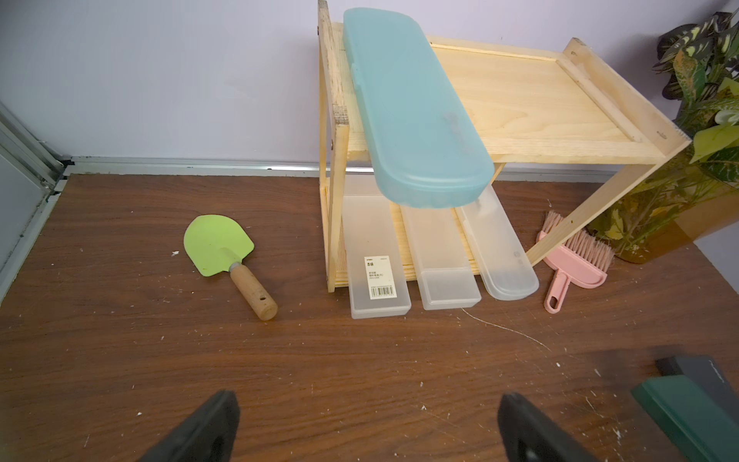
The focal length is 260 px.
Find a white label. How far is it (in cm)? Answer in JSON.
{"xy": [378, 268], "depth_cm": 32.3}
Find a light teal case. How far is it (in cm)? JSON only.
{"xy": [435, 169], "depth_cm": 15.0}
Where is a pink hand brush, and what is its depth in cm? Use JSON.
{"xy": [581, 258], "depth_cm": 44.1}
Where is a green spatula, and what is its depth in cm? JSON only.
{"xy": [219, 244], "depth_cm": 35.4}
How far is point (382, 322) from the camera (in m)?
0.34
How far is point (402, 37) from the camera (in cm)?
22.2
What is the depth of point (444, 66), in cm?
25.1
